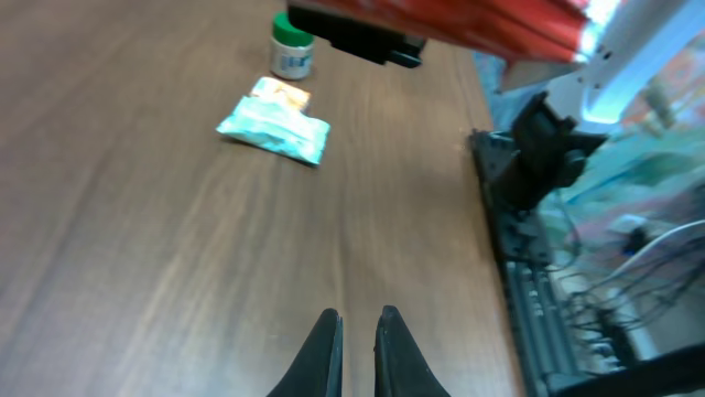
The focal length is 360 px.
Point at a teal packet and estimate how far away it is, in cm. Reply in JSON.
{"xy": [268, 125], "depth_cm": 46.6}
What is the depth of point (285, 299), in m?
0.35
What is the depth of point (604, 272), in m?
1.47
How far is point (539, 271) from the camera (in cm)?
42.4
